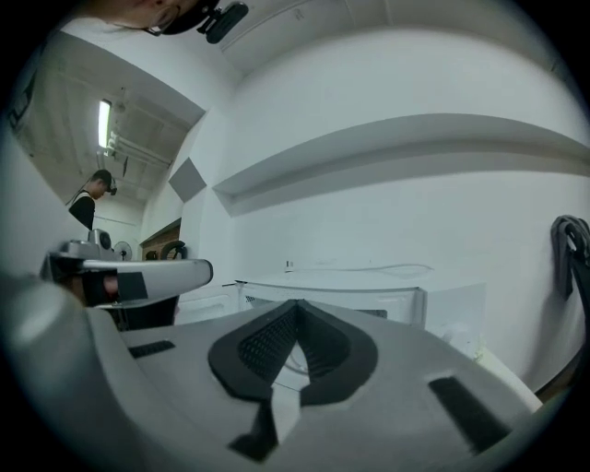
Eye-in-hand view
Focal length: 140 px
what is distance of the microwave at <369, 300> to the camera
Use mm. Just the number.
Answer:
177
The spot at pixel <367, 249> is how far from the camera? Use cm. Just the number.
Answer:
45.4
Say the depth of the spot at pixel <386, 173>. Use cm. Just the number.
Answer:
45.5
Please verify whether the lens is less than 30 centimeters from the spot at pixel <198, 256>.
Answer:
no
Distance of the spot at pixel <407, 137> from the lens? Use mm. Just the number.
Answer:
378
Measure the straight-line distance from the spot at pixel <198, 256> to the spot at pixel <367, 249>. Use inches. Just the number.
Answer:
30.2
